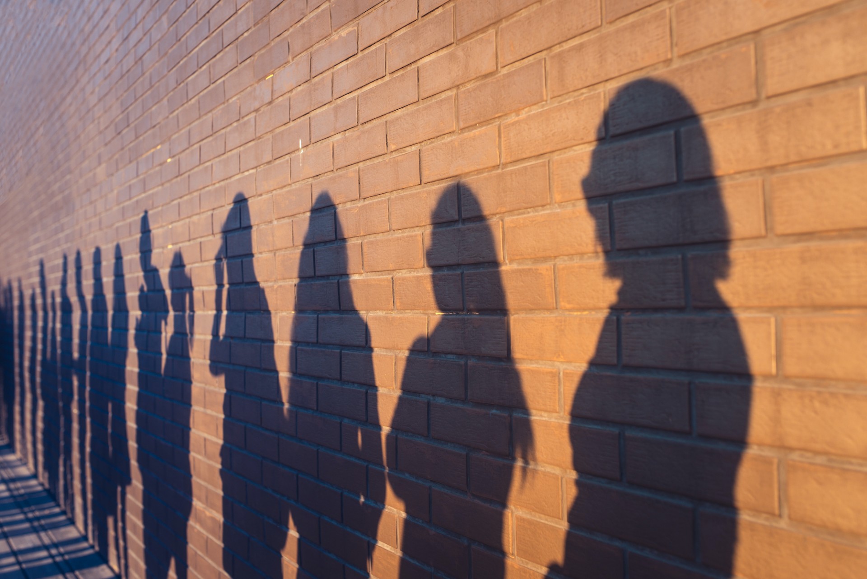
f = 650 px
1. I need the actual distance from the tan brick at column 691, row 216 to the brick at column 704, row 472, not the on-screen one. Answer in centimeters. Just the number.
30.4
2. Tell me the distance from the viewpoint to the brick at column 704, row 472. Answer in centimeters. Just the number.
76.4
